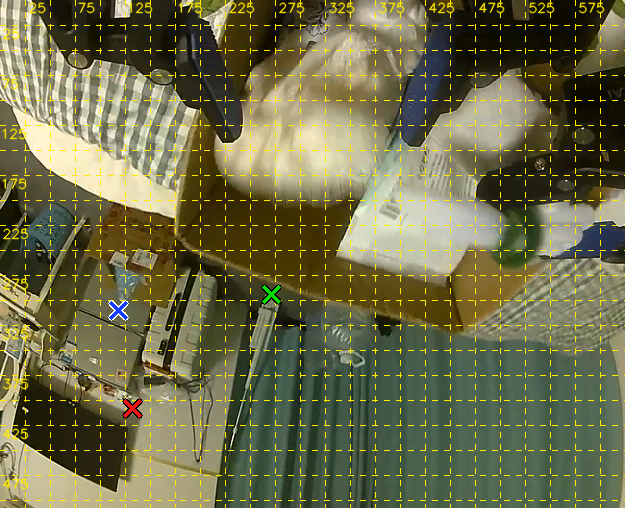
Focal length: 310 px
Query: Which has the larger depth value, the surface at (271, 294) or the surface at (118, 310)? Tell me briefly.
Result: Probably the surface at (271, 294).
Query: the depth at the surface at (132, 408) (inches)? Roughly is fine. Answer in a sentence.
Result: The surface at (132, 408) sits about 54 inches away.
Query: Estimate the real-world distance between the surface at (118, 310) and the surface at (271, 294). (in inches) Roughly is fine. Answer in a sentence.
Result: The distance is about 36 inches.
